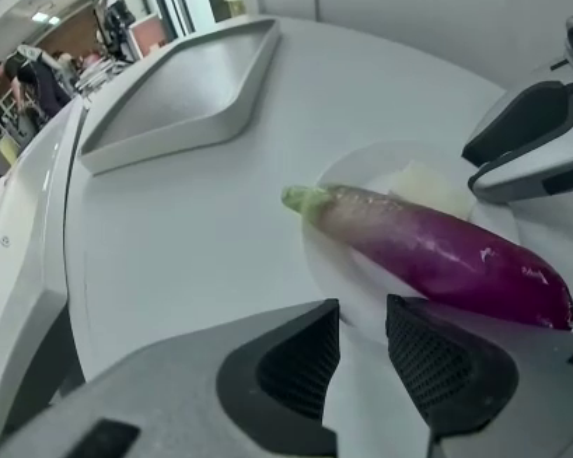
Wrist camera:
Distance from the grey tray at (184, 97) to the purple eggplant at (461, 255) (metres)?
Roughly 0.38m in a straight line.

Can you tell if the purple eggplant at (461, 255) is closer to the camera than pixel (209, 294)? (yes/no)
Yes

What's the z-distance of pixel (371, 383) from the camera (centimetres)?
Somewhere near 11cm.

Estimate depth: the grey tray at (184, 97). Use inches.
Around 11in.

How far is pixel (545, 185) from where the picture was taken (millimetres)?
About 60mm from the camera.

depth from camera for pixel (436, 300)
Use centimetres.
Close to 9cm.

